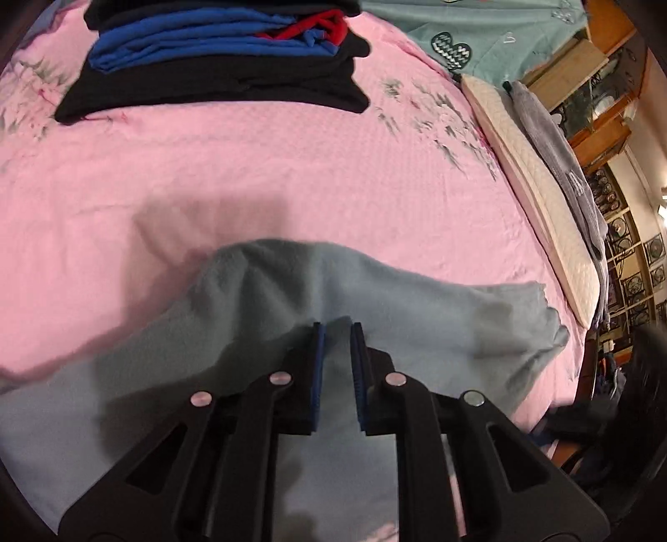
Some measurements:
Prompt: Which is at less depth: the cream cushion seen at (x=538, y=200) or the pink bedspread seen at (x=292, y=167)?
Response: The pink bedspread

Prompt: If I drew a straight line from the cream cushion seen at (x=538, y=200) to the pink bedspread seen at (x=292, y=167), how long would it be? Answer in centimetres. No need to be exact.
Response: Approximately 55 cm

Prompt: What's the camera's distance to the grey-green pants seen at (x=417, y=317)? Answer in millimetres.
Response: Approximately 162 mm

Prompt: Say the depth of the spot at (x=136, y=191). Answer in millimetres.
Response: Approximately 111 mm

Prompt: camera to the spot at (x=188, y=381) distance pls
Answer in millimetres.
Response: Approximately 92 mm

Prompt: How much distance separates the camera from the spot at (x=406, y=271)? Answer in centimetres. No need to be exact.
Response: Approximately 17 cm

